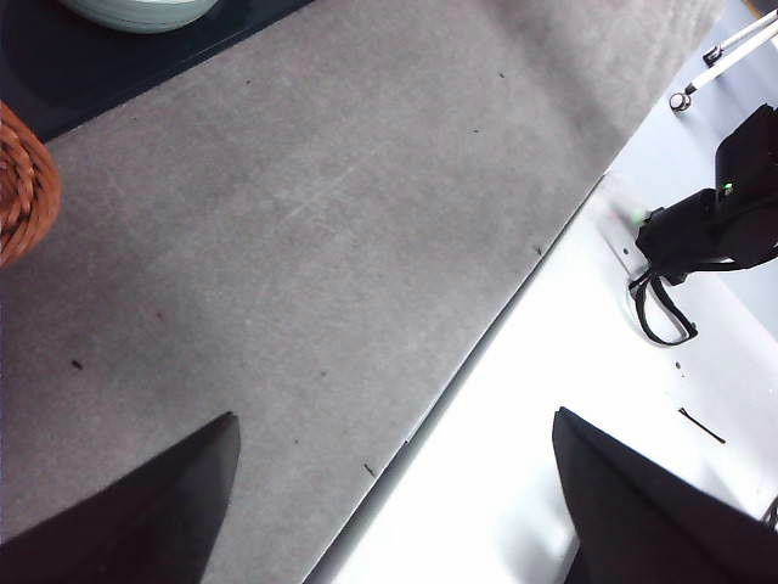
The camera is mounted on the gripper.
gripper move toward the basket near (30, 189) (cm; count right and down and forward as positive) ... [-14, -3, +11]
